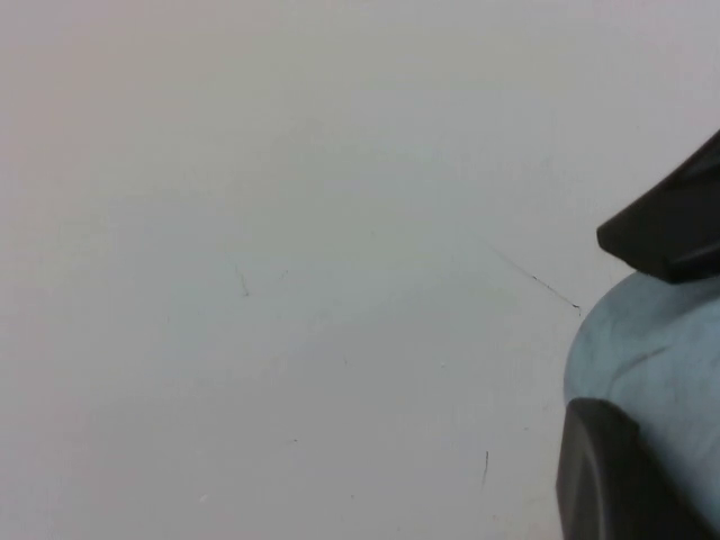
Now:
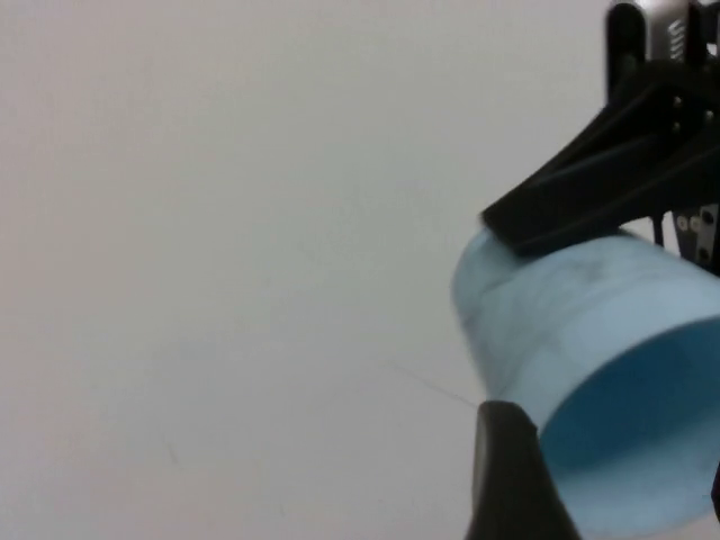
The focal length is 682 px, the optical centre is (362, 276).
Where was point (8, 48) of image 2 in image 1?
out of view
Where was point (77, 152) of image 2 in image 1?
out of view
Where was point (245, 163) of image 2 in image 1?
out of view
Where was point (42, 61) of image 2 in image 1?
out of view
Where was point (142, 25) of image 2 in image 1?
out of view
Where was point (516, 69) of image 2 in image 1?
out of view
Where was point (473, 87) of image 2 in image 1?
out of view
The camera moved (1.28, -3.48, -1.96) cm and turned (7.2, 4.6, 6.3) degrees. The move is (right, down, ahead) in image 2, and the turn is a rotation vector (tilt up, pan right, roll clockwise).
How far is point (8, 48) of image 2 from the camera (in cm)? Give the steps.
Same point in image 1: out of view, so can't triangulate
Depth by eye ~ 37.8 cm
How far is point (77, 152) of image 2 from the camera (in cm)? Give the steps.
Same point in image 1: out of view, so can't triangulate
Depth by eye ~ 38.6 cm
